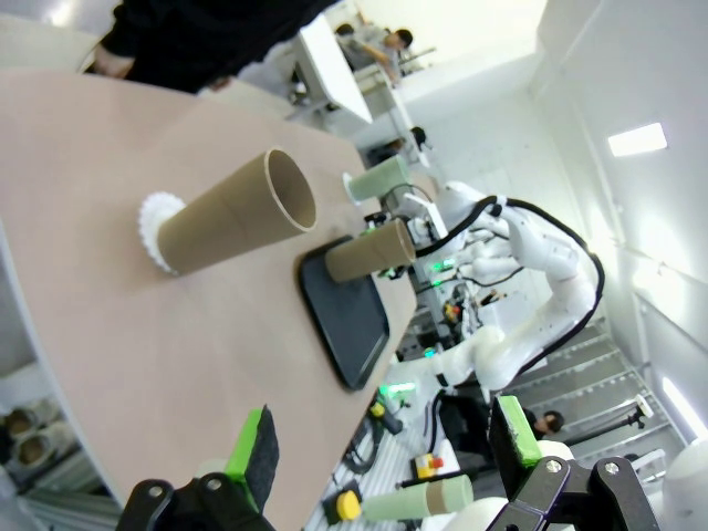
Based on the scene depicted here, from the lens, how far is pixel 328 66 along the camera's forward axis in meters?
1.42

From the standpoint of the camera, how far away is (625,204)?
3476 millimetres

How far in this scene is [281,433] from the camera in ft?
1.58

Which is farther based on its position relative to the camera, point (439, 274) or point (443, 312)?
point (439, 274)

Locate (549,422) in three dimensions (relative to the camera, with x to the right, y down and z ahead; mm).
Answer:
(1696, 1325, 3085)

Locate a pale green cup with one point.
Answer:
[381,179]

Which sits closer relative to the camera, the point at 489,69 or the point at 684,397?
the point at 684,397

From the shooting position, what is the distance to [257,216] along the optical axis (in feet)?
1.13

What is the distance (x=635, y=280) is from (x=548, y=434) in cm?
202.1

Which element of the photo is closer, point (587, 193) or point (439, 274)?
point (439, 274)

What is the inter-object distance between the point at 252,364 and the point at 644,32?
3.26 meters

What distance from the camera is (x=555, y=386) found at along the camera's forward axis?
4471 mm

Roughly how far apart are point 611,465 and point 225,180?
0.36 metres

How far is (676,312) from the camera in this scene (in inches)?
114.72

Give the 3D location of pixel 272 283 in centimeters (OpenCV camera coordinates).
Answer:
(-12.2, 1.9, 58.8)

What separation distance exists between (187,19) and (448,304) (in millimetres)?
2327

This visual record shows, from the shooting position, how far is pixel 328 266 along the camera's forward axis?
2.522 ft

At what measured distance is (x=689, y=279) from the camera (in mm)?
2577
